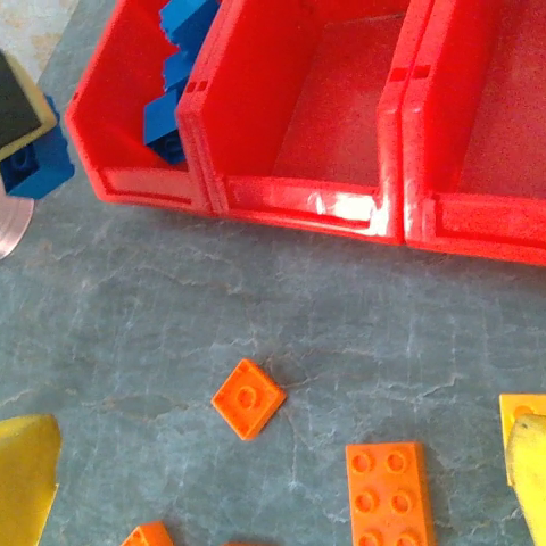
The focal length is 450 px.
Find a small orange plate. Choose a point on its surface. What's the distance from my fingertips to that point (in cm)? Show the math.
Where the fingertips would meet: pixel (285, 436), depth ~ 9.3 cm
Small orange plate: pixel (248, 398), depth ~ 25.0 cm
Forward = object depth - fingertip depth = 25.0 - 9.3 = 15.7 cm
Right of the fingertips ~ -2.0 cm
Down from the fingertips ~ 3.8 cm
Total distance = sqrt(forward**2 + right**2 + down**2) = sqrt(15.7**2 + (-2.0)**2 + 3.8**2) = 16.3 cm
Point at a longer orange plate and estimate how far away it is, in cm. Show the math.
Pixel: (389, 491)
Opposite edges: (350, 498), (428, 492)
Apparent span = sqrt((428 - 350)**2 + (498 - 492)**2) = 78 px
True span ~ 3.4 cm
Depth = focal length * true span / apparent span = 450 * 3.4 / 78 = 19.6 cm
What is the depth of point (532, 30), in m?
0.25
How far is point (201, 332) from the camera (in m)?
0.29
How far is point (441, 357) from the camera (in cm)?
21.7
